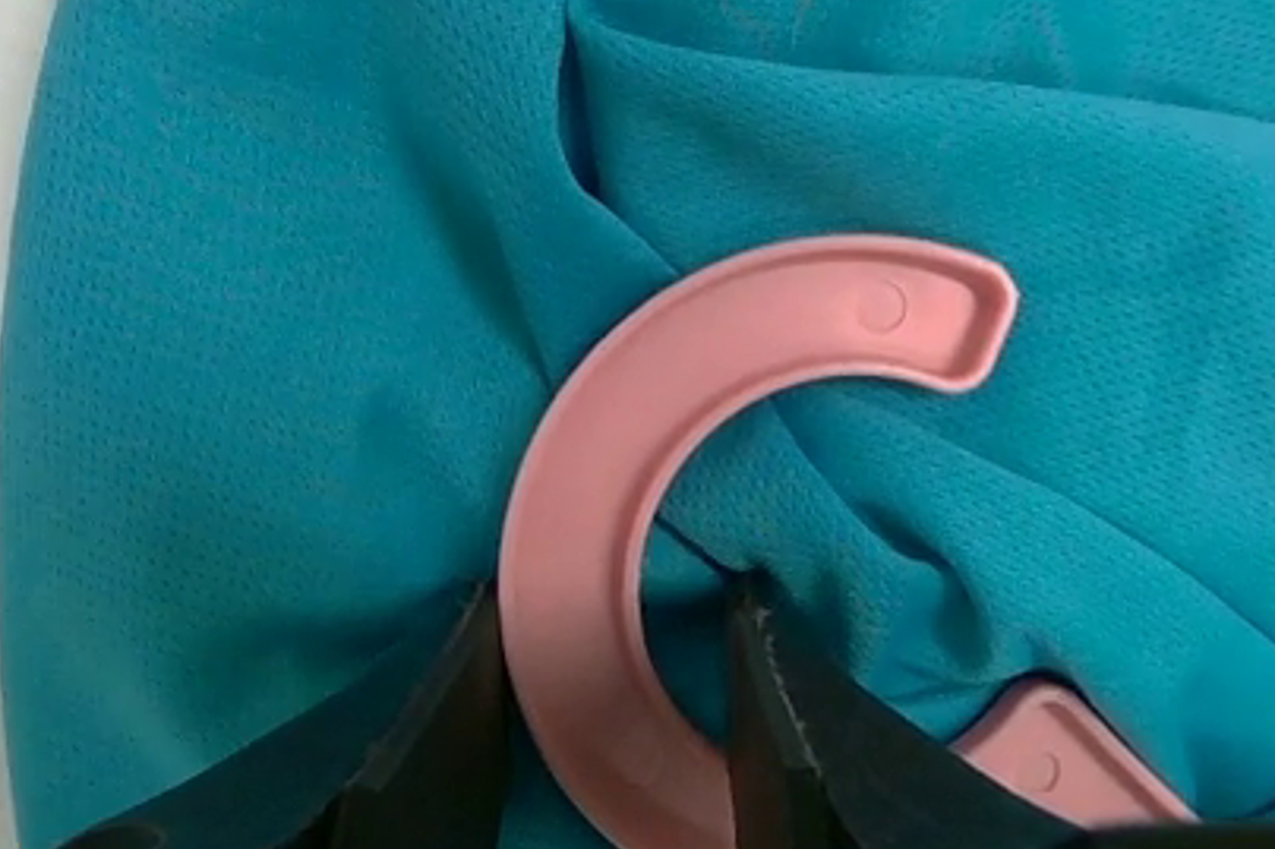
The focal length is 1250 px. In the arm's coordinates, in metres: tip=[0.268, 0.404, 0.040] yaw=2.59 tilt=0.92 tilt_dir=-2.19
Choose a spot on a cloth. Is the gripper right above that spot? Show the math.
Cloth: at (497, 4)
Where the gripper would land: (615, 608)
Offset right in the picture ~ -0.012 m
Offset up in the picture ~ 0.064 m
Picture right, in the arm's axes = (cos(yaw), sin(yaw)) = (cos(2.59), sin(2.59)) = (-0.852, 0.524)
Picture up, in the arm's axes = (-sin(yaw), cos(yaw)) = (-0.524, -0.852)
Move = offset right * picture right + offset up * picture up = -0.012 * (-0.852, 0.524) + 0.064 * (-0.524, -0.852) = (-0.023, -0.061) m
Goal = tip + move = (0.268, 0.404) + (-0.023, -0.061) = (0.245, 0.343) m
Distance to move = sqrt((-0.023)**2 + (-0.061)**2) = 0.065 m
Lined up (within 0.02 m)? 0.065 >= 0.02, so no
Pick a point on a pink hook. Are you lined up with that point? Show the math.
Pink hook: at (853, 304)
Where the gripper would land: (615, 608)
Offset right in the picture ~ 0.024 m
Offset up in the picture ~ 0.034 m
Picture right, in the arm's axes = (cos(yaw), sin(yaw)) = (cos(2.59), sin(2.59)) = (-0.852, 0.524)
Picture up, in the arm's axes = (-sin(yaw), cos(yaw)) = (-0.524, -0.852)
Move = offset right * picture right + offset up * picture up = 0.024 * (-0.852, 0.524) + 0.034 * (-0.524, -0.852) = (-0.038, -0.016) m
Goal = tip + move = (0.268, 0.404) + (-0.038, -0.016) = (0.230, 0.388) m
Distance to move = sqrt((-0.038)**2 + (-0.016)**2) = 0.041 m
Lined up (within 0.02 m)? 0.041 >= 0.02, so no
